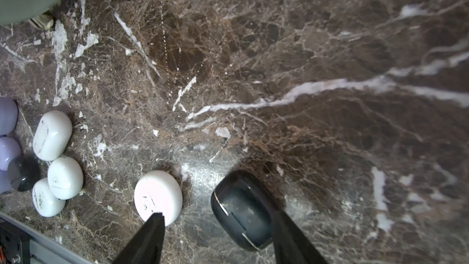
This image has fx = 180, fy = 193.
1. The black case near [244, 210]: left or right of the hand? Reply in plain English.
Right, no doubt.
2. What's the forward offset of the black case near [244, 210] from the fingertips along the tool axis (mm)? Reply in plain English.
That'd be 28 mm.
